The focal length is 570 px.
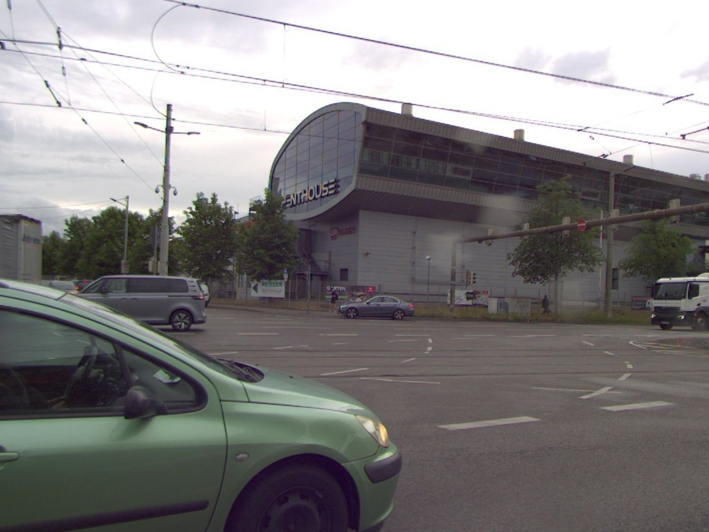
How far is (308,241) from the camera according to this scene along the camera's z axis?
60.6m

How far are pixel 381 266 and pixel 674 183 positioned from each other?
39075 mm

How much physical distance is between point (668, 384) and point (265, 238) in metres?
36.6

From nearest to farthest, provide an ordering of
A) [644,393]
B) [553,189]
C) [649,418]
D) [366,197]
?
1. [649,418]
2. [644,393]
3. [553,189]
4. [366,197]

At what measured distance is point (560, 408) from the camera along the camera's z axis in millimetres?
7817

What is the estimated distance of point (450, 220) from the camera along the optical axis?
190ft

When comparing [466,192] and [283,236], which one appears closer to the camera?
[283,236]

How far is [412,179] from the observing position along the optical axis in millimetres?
50637

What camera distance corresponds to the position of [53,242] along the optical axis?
927 inches

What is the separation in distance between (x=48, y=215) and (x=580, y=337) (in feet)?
71.0

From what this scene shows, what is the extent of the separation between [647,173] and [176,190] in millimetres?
55418

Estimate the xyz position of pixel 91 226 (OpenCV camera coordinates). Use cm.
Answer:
(-2927, -415, 6265)

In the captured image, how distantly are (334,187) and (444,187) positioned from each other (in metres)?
10.1

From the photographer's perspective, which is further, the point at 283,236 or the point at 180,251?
the point at 180,251

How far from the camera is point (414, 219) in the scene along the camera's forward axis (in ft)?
183

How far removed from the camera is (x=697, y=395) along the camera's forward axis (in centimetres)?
945

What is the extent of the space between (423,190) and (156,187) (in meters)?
27.4

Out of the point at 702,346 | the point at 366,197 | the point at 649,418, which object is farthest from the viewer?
the point at 366,197

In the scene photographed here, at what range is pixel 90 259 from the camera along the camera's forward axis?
62.9 meters

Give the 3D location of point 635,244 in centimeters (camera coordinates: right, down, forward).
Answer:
(2321, -169, 4740)

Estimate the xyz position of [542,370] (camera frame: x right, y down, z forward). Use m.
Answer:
(4.15, 2.22, 12.57)

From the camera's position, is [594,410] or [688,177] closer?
[594,410]

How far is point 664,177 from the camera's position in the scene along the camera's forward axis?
6683cm
